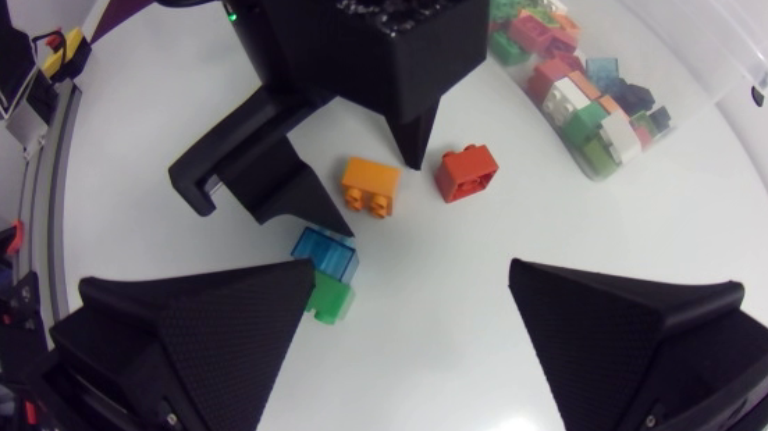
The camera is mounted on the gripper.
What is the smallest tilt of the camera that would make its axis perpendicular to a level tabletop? 21°
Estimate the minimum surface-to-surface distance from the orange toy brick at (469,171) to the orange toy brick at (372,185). 3 cm
